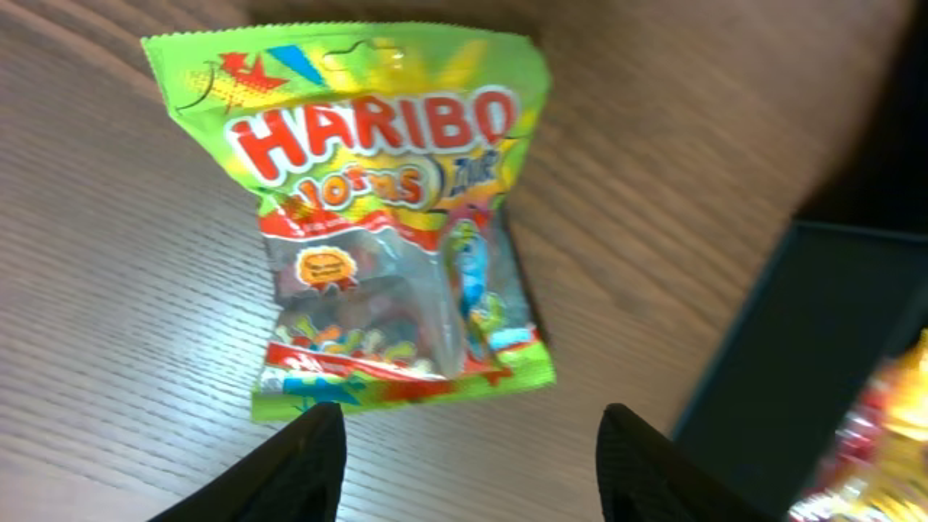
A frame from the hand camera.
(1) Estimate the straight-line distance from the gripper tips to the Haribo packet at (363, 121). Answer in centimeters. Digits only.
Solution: 11.7
